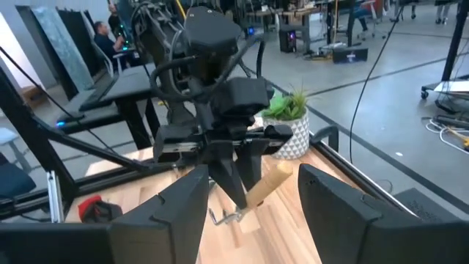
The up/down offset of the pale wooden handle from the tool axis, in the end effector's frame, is 61 mm down.
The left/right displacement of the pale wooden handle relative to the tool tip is 26 mm right.
